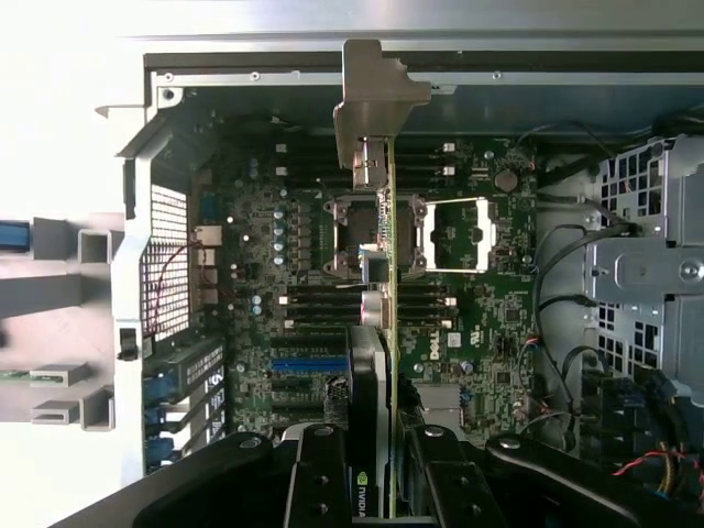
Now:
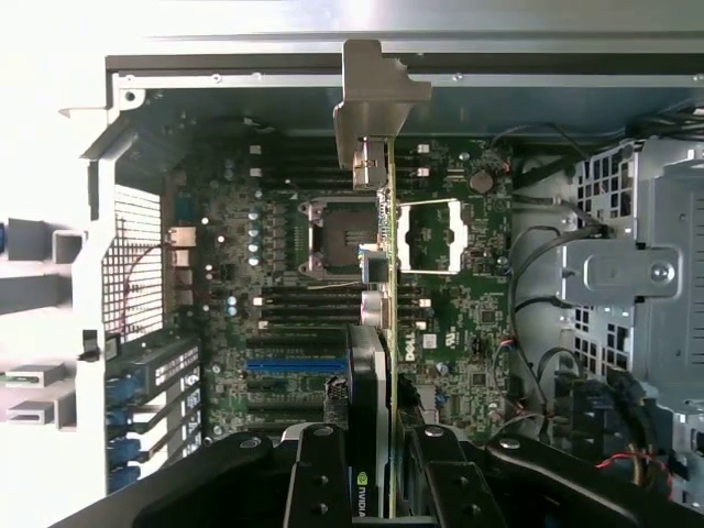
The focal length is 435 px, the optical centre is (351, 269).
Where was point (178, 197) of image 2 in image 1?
[203, 196]
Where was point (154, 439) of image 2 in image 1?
[185, 438]
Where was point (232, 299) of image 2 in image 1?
[257, 298]
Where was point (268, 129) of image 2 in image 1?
[295, 127]
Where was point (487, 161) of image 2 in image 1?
[512, 159]
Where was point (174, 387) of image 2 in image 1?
[202, 386]
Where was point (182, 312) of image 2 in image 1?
[207, 312]
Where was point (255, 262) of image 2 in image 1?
[280, 261]
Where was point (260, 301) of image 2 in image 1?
[285, 300]
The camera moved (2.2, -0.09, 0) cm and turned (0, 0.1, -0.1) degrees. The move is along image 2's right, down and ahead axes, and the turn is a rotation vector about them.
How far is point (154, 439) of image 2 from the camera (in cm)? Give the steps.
In image 1: (185, 438)
Lens distortion: small
Corrected for the turn = (185, 438) rotated by (0, -0.1, 0.1) degrees = (184, 438)
Shift in x = 184 − 154 = 30 px
Pixels from centre = 184 − 351 = -167 px
Depth = (focal length × move right − pixels from centre × move ahead) / shift = (435 × 2.2 − (-167) × 0) / 30 = (957 − 0) / 30 = 957 / 30 = 31.9 cm
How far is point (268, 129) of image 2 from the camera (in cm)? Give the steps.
In image 1: (295, 127)
Lens distortion: small
Corrected for the turn = (295, 127) rotated by (0, -0.1, 0.1) degrees = (294, 127)
Shift in x = 294 − 268 = 26 px
Pixels from centre = 294 − 351 = -57 px
Depth = (focal length × move right − pixels from centre × move ahead) / shift = (435 × 2.2 − (-57) × 0) / 26 = (957 − 0) / 26 = 957 / 26 = 36.8 cm
